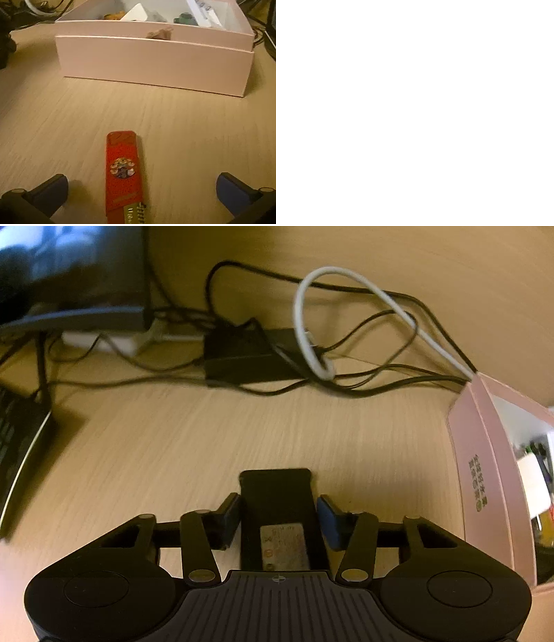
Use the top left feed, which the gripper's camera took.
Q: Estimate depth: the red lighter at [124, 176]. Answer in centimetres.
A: 14.7 centimetres
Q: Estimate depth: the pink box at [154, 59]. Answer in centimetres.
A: 22.2 centimetres
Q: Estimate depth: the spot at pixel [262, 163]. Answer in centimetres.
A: 16.4 centimetres
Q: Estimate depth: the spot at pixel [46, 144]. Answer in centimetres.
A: 18.5 centimetres
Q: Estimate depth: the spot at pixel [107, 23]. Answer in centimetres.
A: 21.0 centimetres
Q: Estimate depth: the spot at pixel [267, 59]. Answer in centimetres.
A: 29.4 centimetres
